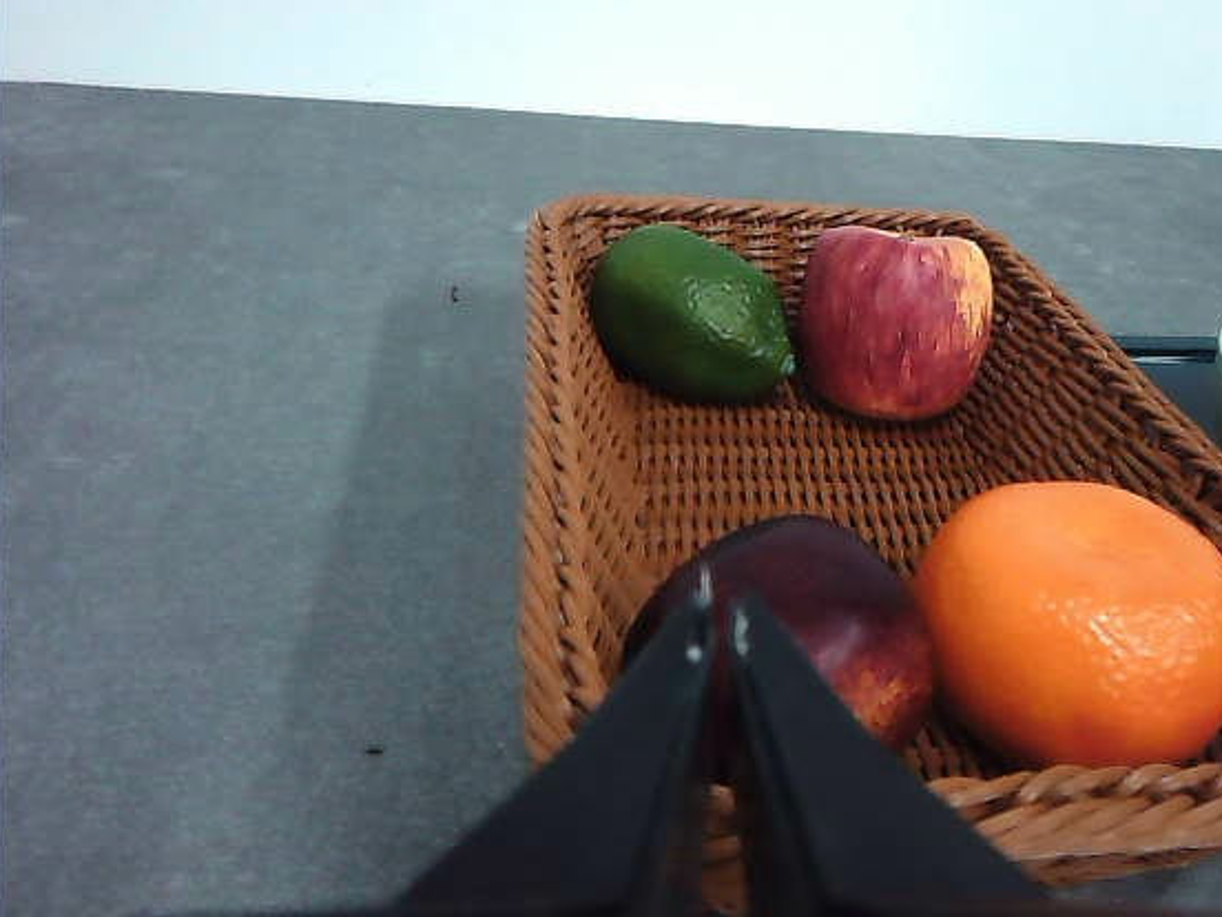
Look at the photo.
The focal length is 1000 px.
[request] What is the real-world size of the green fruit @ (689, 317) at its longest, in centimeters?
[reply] About 8.0 cm.
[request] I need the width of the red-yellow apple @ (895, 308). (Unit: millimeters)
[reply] About 67 mm.
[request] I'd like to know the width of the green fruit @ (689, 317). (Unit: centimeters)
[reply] About 5.6 cm.
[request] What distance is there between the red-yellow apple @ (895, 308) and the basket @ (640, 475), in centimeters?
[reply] About 10.3 cm.
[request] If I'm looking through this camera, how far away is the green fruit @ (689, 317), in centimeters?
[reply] About 34.9 cm.
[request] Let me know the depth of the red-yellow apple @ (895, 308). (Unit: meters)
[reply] About 0.340 m.
